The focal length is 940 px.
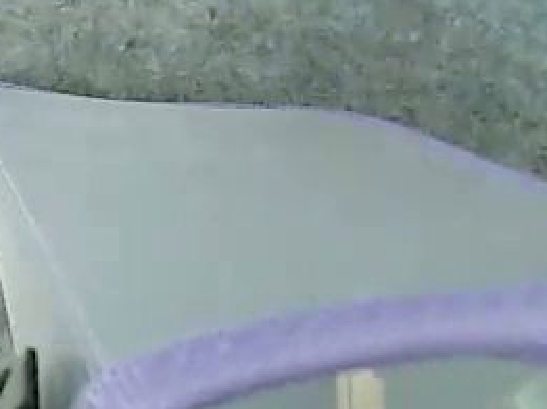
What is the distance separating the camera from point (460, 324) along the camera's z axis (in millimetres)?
108

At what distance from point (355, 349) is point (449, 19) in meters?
0.25

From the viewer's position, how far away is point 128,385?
103mm

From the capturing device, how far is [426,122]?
32.7cm

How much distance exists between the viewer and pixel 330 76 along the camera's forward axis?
324 millimetres

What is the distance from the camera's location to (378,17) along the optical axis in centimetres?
33.3

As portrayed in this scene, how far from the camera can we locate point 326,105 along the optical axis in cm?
32.1

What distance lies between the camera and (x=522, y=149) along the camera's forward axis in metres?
0.33

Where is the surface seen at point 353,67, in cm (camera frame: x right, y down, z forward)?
(2.6, -4.6, 32.6)

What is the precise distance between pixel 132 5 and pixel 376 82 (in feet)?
0.28

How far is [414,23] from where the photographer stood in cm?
33.5

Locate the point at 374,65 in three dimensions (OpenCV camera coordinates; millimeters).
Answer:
(33, -46, 328)
